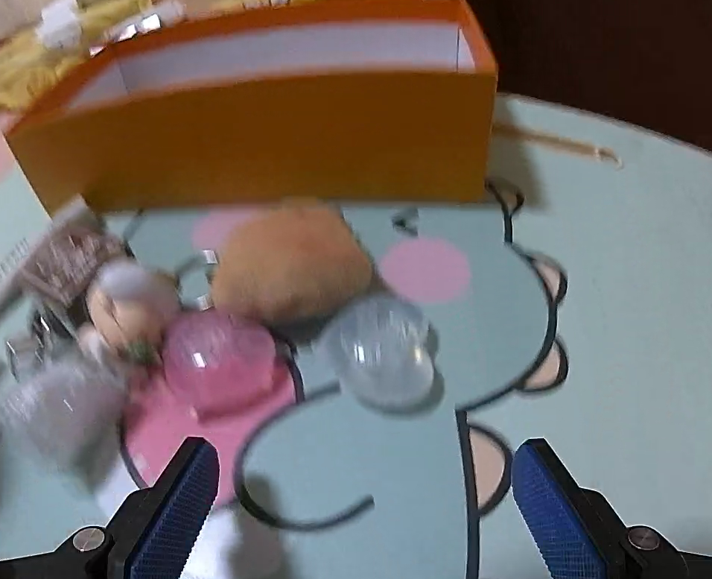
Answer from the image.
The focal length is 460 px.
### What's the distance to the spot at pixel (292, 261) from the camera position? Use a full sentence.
Relative to the camera, the spot at pixel (292, 261) sits at a depth of 140 millimeters.

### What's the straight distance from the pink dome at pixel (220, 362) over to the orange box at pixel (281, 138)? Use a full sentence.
Measured in 3D, the distance from the pink dome at pixel (220, 362) to the orange box at pixel (281, 138) is 93 millimeters.

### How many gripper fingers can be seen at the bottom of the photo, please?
Two

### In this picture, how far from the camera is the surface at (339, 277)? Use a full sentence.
From the viewpoint of this photo, the surface at (339, 277) is 143 millimeters away.

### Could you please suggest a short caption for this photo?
Gripper over a cartoon-patterned tabletop with small items

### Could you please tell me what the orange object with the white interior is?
An open box

